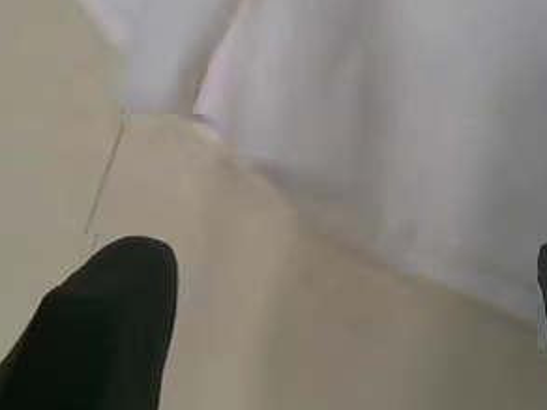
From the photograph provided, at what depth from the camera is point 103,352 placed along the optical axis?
0.236 ft

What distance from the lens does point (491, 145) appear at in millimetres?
125

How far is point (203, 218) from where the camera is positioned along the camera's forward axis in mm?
175

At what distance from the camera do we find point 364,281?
0.475ft

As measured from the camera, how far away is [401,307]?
0.454ft

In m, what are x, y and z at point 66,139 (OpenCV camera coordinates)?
(-0.056, -0.018, 0.204)

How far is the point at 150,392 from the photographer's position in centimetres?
8.1

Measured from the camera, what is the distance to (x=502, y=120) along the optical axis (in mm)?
124

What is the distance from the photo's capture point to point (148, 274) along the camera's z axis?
0.090 m

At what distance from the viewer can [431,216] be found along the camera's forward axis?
134mm

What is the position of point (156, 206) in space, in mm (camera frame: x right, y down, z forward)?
(-29, 1, 185)
